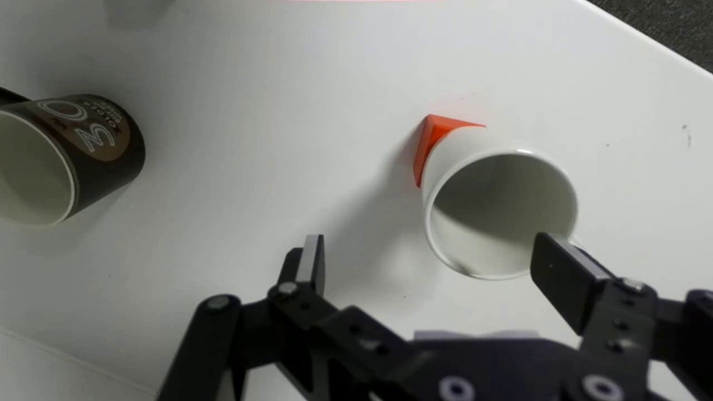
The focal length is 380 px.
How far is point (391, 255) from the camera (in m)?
0.37
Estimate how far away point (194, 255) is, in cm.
39.3
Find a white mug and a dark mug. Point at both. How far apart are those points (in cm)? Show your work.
White mug: at (498, 191), depth ≈ 27.6 cm
Dark mug: at (73, 149), depth ≈ 27.1 cm
Gap in the image plane ≈ 30.6 cm
Depth gap = 27.6 - 27.1 = 0.5 cm
Total distance = sqrt(gap in the image plane^2 + depth gap^2) = sqrt(30.6^2 + 0.5^2) = 30.6 cm
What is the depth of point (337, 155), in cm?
33.8
